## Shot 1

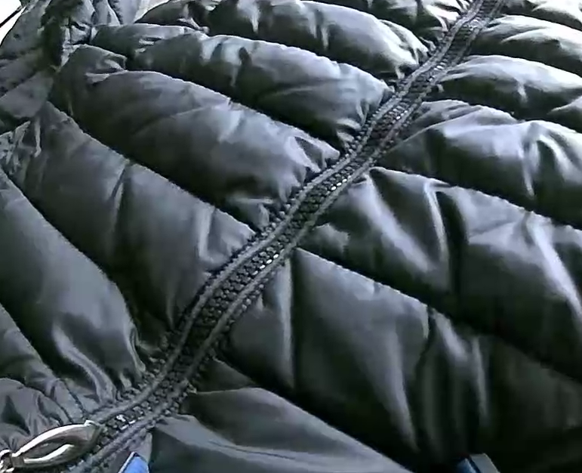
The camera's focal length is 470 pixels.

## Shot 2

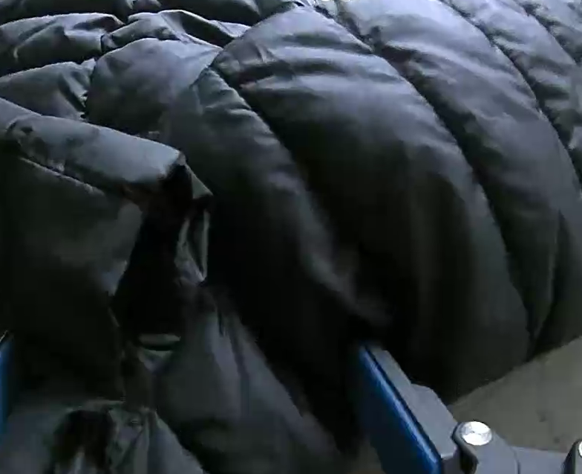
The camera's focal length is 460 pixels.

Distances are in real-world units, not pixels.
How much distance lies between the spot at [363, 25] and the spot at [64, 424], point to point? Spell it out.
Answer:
Six inches.
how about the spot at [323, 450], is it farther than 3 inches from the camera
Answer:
Yes.
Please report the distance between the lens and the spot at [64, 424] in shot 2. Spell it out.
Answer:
Four inches.
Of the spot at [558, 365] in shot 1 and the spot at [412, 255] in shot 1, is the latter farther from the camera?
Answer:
Yes.
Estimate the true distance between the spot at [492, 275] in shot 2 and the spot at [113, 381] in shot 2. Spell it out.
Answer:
Four inches.
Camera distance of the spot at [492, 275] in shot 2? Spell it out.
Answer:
Four inches.
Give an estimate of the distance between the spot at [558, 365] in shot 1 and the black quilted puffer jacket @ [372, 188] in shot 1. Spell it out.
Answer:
Three inches.
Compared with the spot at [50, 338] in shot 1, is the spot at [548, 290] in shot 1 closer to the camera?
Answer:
Yes.
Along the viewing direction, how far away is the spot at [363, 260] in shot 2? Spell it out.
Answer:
Four inches.
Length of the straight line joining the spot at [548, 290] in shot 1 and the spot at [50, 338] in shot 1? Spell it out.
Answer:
Six inches.
